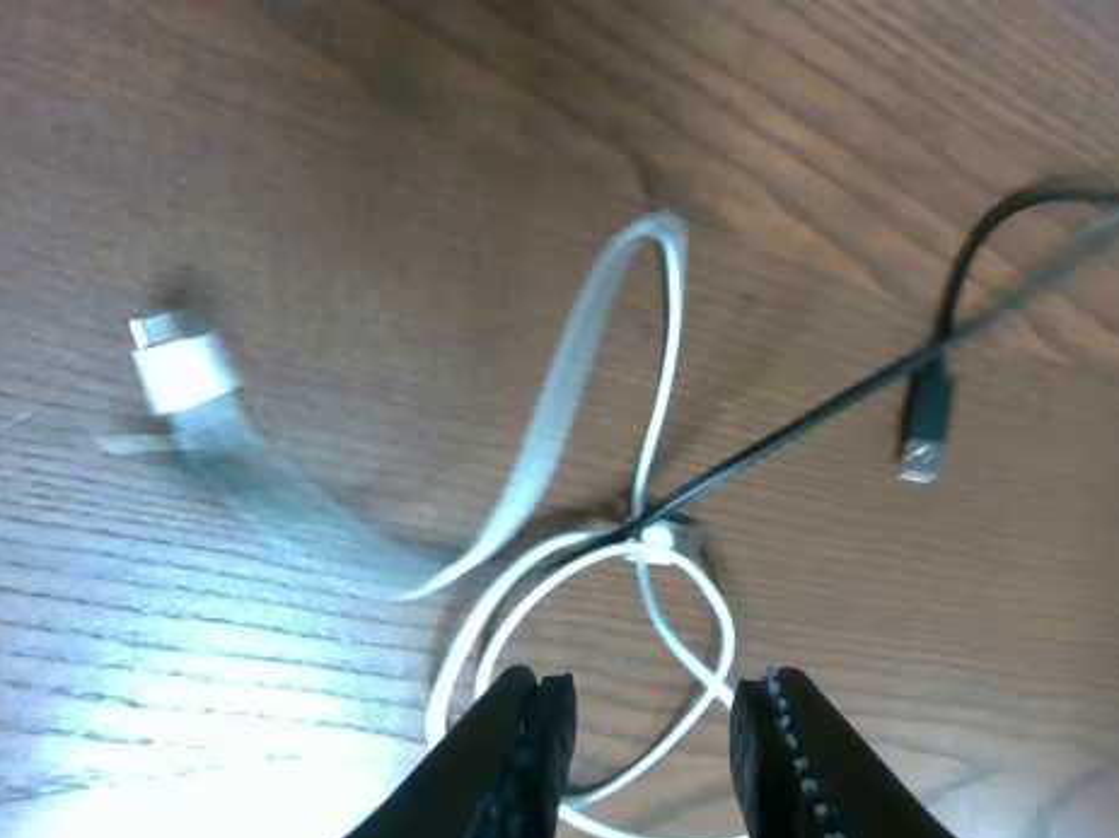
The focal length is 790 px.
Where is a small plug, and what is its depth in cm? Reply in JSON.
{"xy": [931, 387], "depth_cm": 30.0}
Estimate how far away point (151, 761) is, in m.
0.20
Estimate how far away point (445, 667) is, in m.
0.23
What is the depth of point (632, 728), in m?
0.27
